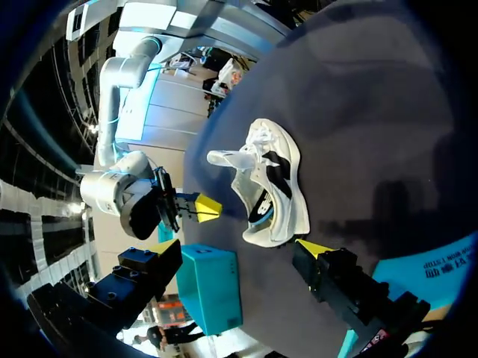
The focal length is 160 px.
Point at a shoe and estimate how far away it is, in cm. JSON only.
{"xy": [272, 186], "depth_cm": 25.5}
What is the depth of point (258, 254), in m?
0.390
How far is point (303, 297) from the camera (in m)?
0.249
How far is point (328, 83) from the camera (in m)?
0.240
